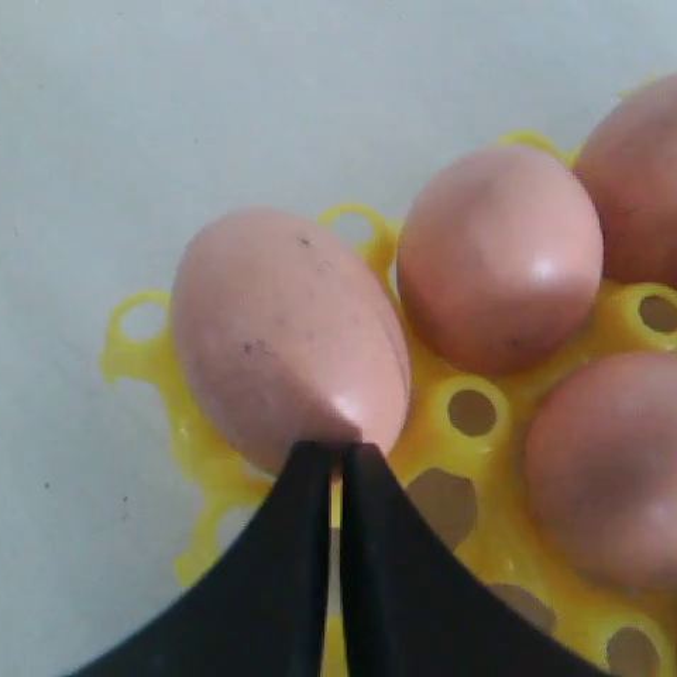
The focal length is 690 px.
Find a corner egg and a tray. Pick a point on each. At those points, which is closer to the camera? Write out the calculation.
Corner egg: at (285, 332), depth ~ 11.9 cm
Tray: at (601, 318), depth ~ 15.1 cm
Comparison: 11.9 < 15.1
Closer to the camera: corner egg
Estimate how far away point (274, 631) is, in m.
0.067
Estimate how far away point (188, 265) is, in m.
0.133
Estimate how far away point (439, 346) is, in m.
0.149
